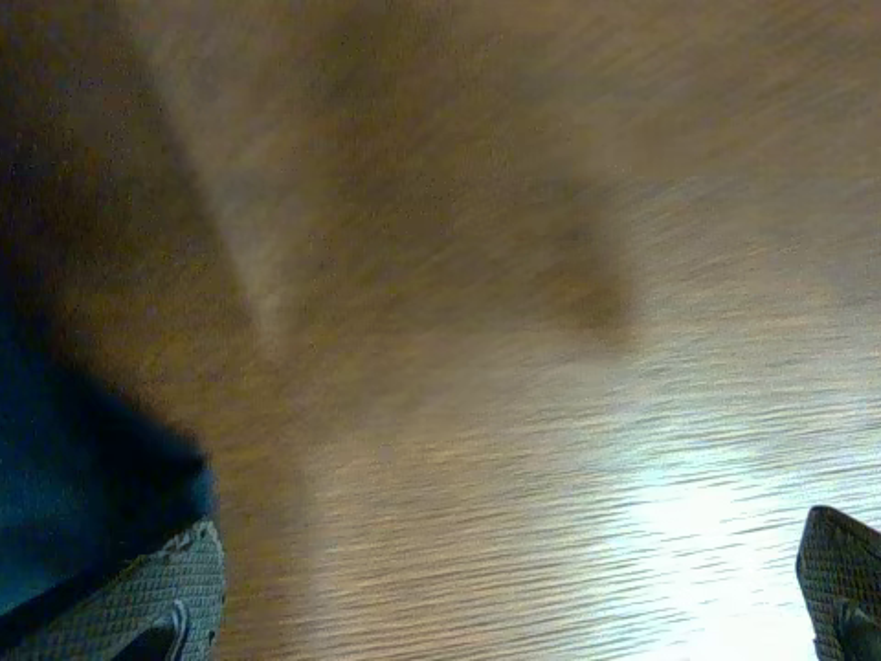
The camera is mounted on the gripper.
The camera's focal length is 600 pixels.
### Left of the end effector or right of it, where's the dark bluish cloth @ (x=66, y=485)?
left

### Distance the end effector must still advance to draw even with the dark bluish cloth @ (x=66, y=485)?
0.5 in

